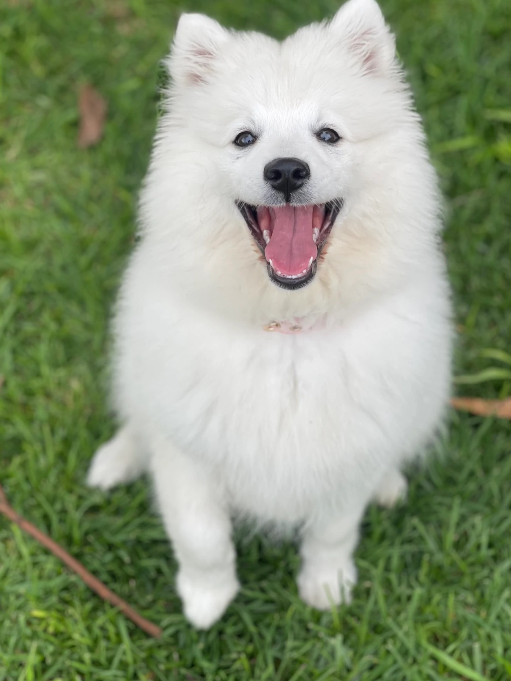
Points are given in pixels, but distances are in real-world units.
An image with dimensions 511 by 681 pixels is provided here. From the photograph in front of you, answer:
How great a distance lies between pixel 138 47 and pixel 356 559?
9.98 feet

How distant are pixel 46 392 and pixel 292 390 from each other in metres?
1.55

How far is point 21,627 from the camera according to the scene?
2832 mm

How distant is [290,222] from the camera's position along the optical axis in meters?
2.16

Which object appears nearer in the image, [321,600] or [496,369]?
[321,600]

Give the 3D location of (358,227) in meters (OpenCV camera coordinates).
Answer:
(0.28, -0.31, 2.15)

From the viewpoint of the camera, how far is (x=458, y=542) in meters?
3.16

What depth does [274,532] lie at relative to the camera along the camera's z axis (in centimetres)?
289

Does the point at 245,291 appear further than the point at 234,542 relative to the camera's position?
No

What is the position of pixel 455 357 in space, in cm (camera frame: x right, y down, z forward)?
(90, 8, 359)

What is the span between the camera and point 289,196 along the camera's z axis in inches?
79.8

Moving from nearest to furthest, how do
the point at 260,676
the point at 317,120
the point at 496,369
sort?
the point at 317,120
the point at 260,676
the point at 496,369

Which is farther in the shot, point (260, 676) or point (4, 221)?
point (4, 221)

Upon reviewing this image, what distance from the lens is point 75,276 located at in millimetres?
3739

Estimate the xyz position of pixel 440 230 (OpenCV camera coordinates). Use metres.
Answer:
(0.54, -0.32, 2.32)

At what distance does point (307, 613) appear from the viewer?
2922mm

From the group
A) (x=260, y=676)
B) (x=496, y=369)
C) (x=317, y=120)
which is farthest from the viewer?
(x=496, y=369)

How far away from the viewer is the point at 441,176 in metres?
4.06

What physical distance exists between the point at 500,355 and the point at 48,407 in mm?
1987

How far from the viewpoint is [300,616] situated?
9.69ft

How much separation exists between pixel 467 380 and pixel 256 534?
1.17 meters

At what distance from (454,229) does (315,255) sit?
6.72 ft

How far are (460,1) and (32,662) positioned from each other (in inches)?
157
